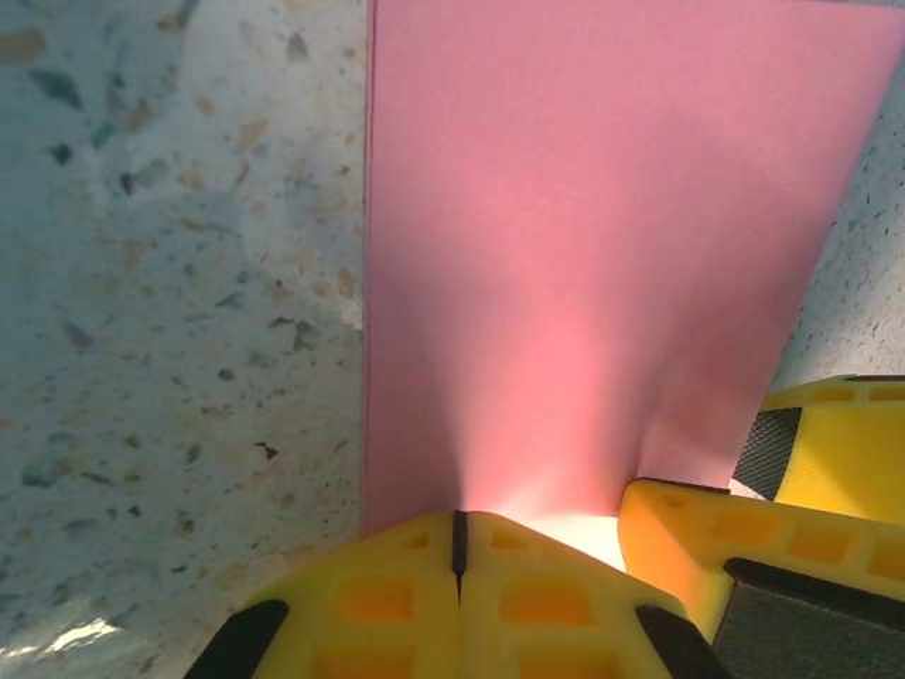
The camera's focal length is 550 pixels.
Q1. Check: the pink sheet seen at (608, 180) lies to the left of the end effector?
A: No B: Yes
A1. A

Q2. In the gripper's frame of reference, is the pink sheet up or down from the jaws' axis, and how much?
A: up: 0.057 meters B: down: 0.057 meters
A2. A

